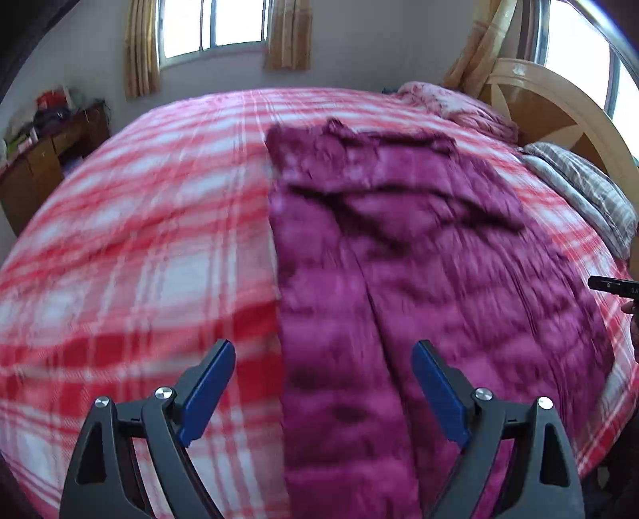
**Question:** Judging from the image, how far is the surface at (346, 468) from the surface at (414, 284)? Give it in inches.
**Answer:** 5.3

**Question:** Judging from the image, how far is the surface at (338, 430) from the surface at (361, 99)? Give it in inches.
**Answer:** 44.6

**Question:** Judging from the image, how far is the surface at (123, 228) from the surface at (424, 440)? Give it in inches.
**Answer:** 14.1

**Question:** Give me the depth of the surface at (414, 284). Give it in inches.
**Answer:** 7.0

